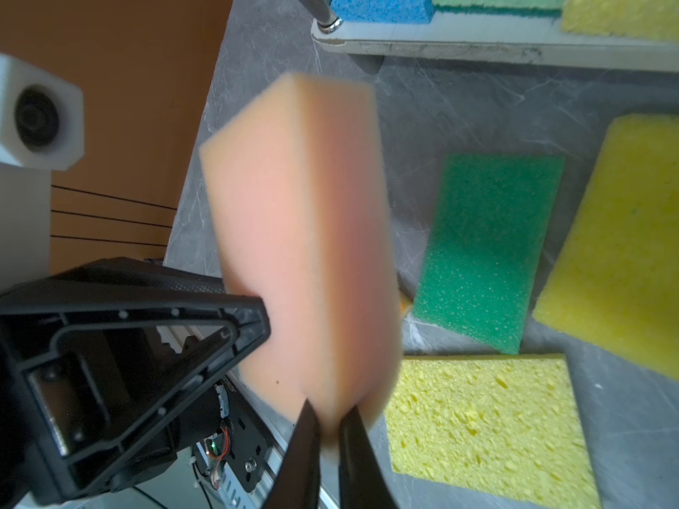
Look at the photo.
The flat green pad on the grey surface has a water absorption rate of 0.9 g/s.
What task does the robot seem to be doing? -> It seems to be picking up and moving sponges.
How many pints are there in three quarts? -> There are six pints in three quarts.
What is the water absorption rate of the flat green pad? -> 0.9 g/s
Give me the direct distance from the spot at x=649, y=266 to the dark green sponge @ x=491, y=246. [centimetres] -> 7.1
Are the camera and the dark green sponge @ x=491, y=246 more than 40 centimeters apart? -> No
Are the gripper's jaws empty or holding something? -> The jaws are holding a pinkish, peach-coloured block.
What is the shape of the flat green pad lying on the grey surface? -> Rectangular
I want to know how far the spot at x=413, y=344 is from the camera. [centimetres] -> 23.7
